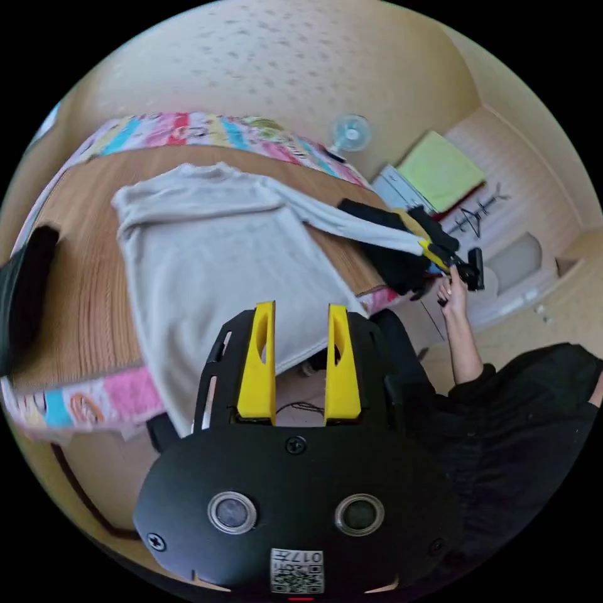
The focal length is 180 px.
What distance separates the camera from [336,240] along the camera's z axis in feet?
1.978

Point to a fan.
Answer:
(351, 131)

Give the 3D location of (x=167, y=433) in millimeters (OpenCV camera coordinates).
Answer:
(-225, 208, 195)

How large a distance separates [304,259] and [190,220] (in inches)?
12.15

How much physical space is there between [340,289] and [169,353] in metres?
0.419

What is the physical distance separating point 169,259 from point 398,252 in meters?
0.688

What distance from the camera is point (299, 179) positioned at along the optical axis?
0.733m

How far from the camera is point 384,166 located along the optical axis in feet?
5.974

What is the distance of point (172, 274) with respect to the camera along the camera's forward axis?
275 millimetres

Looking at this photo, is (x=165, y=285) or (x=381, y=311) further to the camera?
(x=381, y=311)

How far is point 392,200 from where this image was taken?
191.3cm

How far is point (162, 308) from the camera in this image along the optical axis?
0.801 ft

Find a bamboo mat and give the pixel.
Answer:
(81, 301)

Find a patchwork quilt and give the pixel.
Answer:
(81,396)

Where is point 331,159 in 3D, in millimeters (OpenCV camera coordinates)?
(249, -1279, 1207)

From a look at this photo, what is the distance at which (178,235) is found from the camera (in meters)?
0.309

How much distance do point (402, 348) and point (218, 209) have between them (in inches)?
27.53

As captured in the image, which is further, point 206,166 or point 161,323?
point 206,166

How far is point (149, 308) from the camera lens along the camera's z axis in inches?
9.14

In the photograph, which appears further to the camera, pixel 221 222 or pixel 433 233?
pixel 433 233

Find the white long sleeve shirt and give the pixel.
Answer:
(213, 251)
